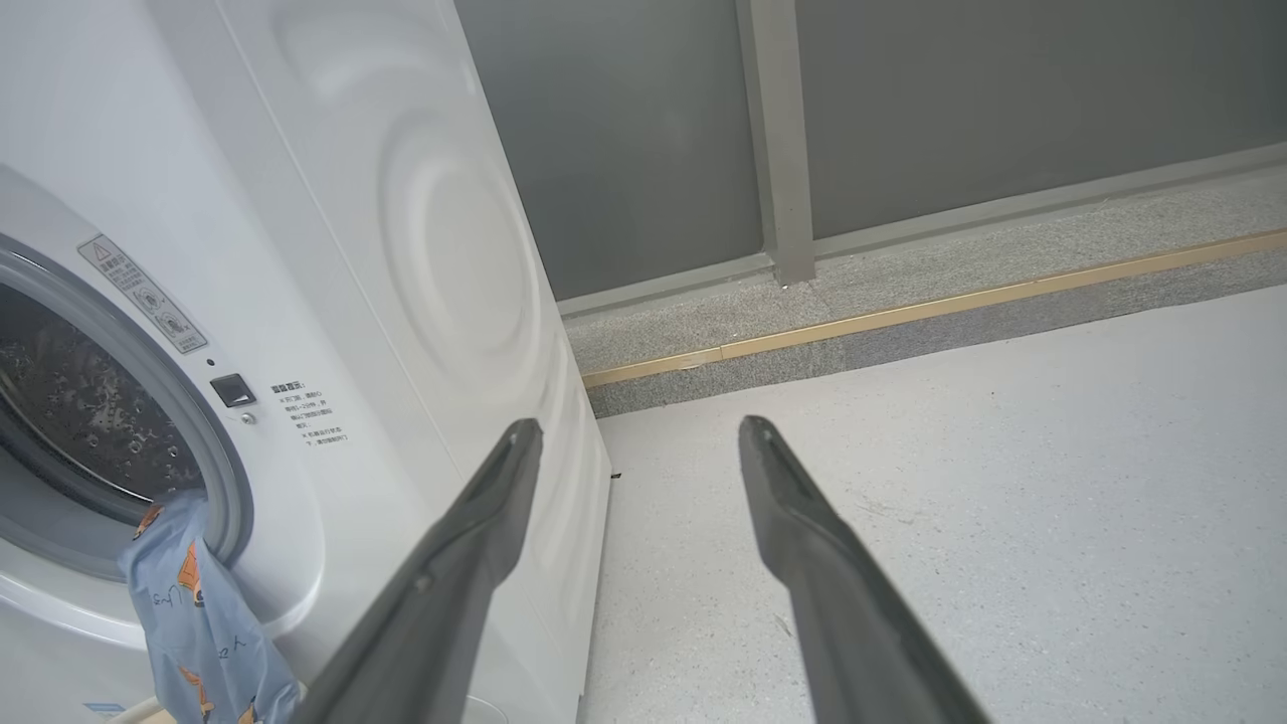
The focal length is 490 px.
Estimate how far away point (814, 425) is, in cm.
88.7
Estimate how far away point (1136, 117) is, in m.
1.020
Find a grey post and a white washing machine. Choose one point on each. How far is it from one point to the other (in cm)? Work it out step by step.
Grey post: pixel (775, 119), depth: about 95.0 cm
White washing machine: pixel (284, 340), depth: about 28.6 cm
Gap across the image: about 66.1 cm
Depth gap = 95.0 - 28.6 = 66.4 cm
Distance = sqrt(gap across the image^2 + depth gap^2) = sqrt(66.1^2 + 66.4^2) = 93.7 cm
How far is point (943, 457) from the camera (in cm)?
74.9
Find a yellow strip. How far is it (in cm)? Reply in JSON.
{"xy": [1079, 275], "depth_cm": 90.3}
